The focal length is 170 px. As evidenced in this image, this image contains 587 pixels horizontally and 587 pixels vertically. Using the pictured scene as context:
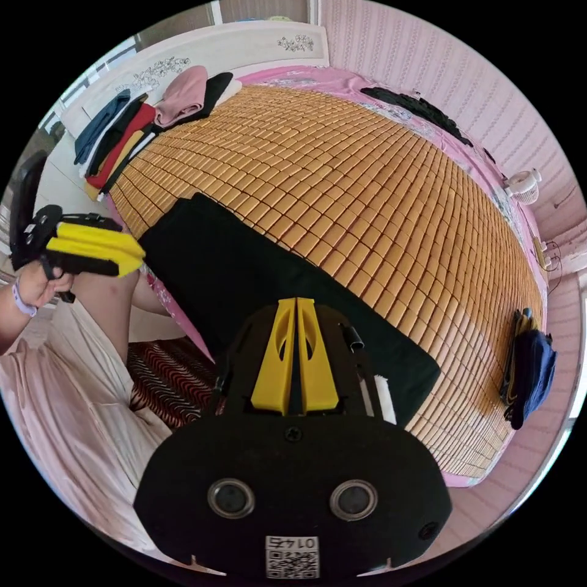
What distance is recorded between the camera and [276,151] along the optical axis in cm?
37.5

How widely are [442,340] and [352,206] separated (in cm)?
36.3

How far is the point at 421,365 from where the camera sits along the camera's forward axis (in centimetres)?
27.3

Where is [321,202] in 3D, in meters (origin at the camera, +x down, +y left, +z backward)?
(-0.216, -0.058, -0.341)

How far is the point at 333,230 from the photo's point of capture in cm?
33.0

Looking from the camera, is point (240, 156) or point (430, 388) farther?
point (240, 156)

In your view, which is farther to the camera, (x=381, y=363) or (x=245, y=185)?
(x=245, y=185)

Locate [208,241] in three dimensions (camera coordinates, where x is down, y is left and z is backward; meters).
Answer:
(-0.120, 0.180, -0.317)

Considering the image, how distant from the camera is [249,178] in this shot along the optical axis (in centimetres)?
35.2

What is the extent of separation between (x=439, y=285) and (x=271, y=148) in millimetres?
571

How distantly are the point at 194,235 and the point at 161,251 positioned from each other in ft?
0.303

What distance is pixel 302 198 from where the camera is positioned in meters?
0.342

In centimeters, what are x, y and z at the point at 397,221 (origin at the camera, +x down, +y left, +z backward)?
(-18.5, -24.2, -33.9)

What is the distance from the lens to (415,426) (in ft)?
0.846

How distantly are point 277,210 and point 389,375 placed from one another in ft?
1.307

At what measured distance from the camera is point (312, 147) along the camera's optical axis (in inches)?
14.86

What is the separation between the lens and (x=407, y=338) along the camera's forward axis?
0.288m

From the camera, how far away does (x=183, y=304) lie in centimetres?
30.2

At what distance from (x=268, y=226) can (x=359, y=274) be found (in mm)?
205

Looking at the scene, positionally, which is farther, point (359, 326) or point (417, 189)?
point (417, 189)
